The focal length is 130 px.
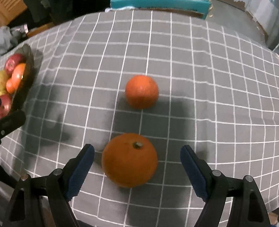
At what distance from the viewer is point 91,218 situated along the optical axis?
0.417 ft

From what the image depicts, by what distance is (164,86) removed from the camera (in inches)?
7.69

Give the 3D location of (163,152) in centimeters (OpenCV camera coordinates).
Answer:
(3.3, 5.4, 16.8)

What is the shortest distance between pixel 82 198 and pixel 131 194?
0.07 metres

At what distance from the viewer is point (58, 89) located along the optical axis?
0.19 metres

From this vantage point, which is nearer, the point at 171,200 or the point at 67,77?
the point at 171,200

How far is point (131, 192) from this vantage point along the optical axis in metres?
0.15

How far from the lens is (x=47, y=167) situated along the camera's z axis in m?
0.15

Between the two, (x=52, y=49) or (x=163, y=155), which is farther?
(x=52, y=49)

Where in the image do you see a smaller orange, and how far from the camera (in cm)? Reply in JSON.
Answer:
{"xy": [142, 92], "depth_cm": 15.3}

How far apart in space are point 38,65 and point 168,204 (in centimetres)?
38.7

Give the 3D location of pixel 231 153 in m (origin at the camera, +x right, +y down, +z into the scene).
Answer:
(0.147, 0.064, 0.157)

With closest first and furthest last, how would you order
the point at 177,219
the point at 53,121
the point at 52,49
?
1. the point at 177,219
2. the point at 53,121
3. the point at 52,49

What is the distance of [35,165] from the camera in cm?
14.7

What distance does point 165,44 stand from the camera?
0.21 meters

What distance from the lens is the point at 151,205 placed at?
5.39 inches

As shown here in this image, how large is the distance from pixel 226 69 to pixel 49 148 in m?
0.35

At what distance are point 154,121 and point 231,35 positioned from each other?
0.860 feet
